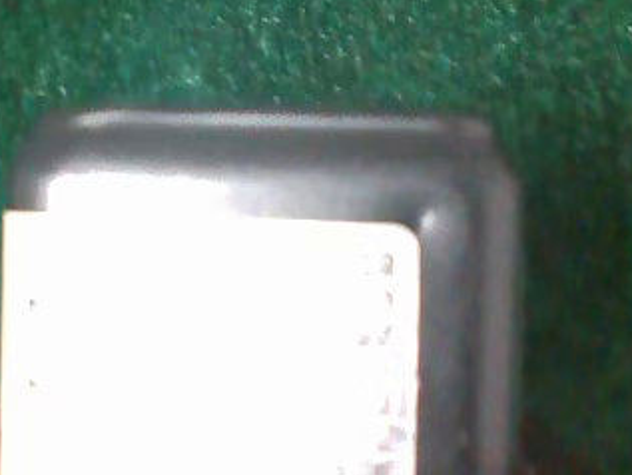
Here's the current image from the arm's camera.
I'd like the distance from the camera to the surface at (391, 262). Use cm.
9.1
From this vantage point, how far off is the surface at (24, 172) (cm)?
9.2
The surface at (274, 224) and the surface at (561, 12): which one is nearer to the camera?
surface at (274, 224)
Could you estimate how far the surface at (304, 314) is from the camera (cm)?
9.1
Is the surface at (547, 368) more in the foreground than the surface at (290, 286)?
no
